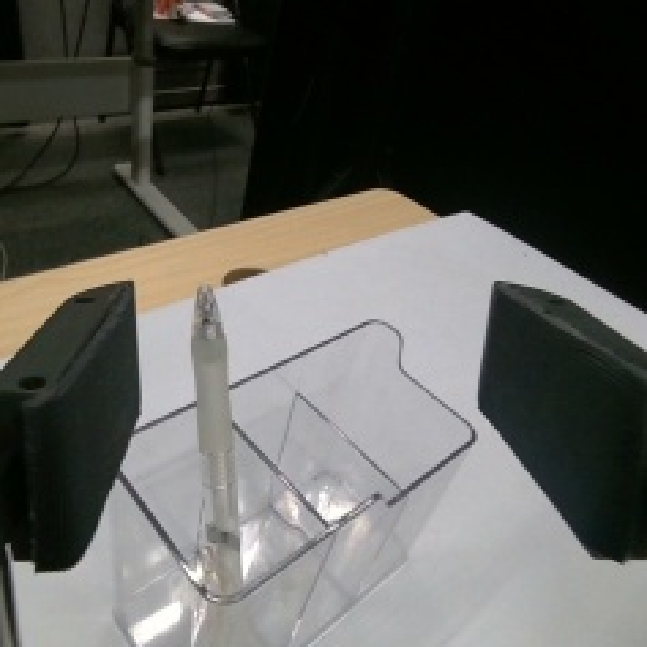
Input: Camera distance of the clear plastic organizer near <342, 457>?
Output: 22.4 cm.
